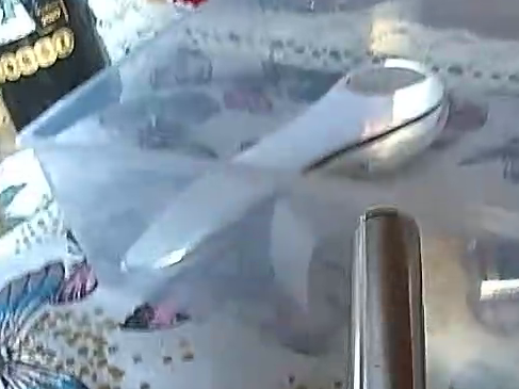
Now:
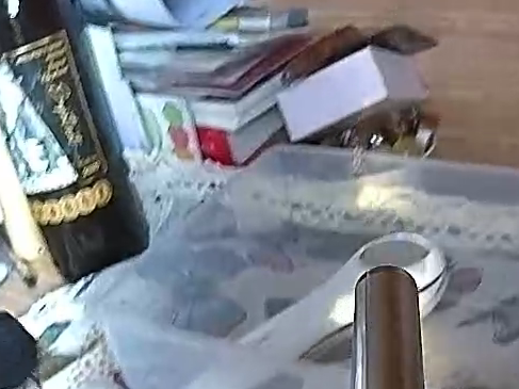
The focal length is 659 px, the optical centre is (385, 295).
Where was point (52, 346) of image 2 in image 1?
[7, 210]
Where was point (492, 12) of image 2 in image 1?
out of view
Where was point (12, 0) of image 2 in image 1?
out of view
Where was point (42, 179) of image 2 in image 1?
out of view
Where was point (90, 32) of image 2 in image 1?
out of view
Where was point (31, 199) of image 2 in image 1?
out of view
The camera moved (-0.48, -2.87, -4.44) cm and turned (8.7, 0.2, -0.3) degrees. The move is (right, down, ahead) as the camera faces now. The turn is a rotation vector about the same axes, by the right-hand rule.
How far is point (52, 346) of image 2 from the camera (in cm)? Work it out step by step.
In image 1: (7, 210)
Lens distortion: too large to triangulate
Depth by eye: about 34.0 cm
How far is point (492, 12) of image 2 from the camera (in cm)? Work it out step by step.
In image 1: out of view, so can't triangulate
Depth by eye: about 38.9 cm
